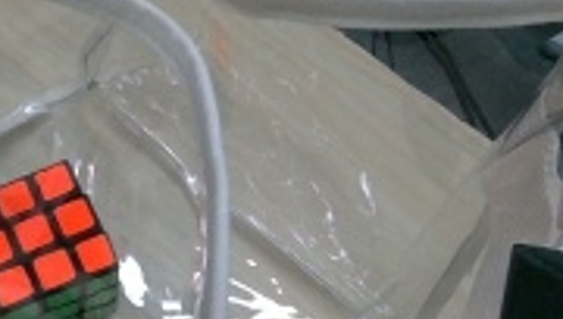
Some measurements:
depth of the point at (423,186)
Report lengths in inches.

17

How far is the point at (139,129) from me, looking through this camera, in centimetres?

40

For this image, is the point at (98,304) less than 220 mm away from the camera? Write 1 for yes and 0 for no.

0

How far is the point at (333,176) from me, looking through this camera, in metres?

0.43

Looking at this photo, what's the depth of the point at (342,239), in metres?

0.40

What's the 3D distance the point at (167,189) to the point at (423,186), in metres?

0.16

